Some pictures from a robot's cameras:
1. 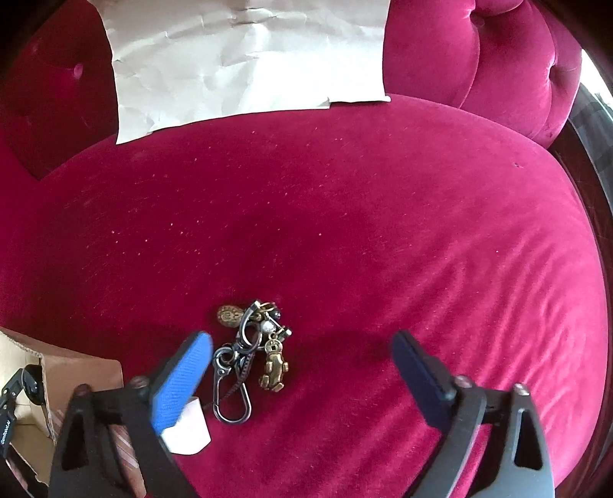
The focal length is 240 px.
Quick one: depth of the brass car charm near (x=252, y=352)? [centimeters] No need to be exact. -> 12
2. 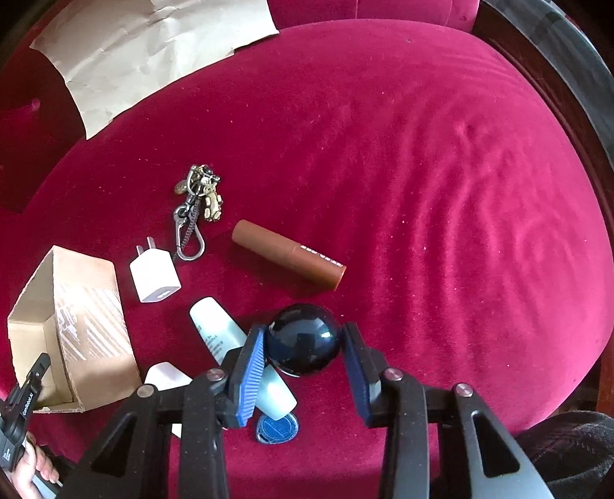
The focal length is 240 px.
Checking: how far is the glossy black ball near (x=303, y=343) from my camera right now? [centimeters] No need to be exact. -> 11
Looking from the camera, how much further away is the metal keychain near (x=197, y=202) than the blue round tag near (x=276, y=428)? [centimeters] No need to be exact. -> 4
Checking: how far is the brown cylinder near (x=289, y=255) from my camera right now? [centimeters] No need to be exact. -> 14
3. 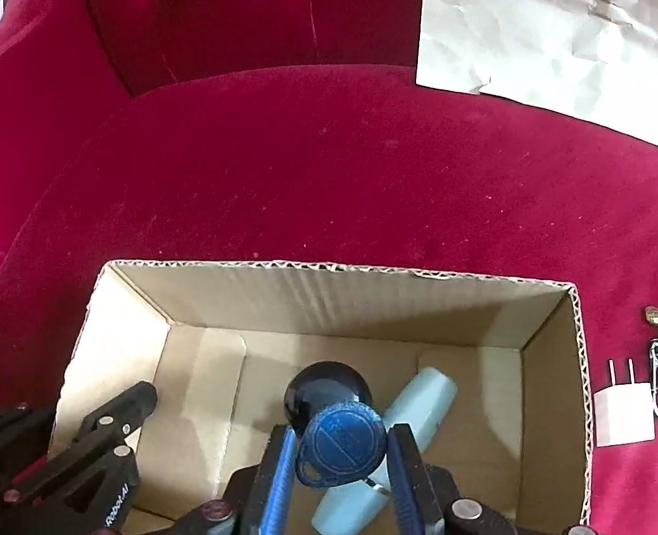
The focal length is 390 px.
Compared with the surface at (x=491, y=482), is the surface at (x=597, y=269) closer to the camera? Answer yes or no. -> No.
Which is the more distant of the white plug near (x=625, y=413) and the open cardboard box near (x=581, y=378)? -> white plug
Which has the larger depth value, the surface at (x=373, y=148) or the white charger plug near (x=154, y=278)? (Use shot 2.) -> surface at (x=373, y=148)
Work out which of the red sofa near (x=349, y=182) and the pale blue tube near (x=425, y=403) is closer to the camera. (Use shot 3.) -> pale blue tube
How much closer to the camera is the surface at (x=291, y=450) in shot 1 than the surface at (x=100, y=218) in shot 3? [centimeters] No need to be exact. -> 18
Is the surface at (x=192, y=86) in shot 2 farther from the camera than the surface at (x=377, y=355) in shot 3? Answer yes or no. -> Yes.
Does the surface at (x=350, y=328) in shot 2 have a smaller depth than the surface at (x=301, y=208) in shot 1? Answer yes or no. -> Yes.
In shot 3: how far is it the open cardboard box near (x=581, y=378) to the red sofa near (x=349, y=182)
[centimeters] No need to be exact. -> 19
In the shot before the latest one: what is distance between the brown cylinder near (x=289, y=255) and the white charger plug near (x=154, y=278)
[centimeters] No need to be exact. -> 9
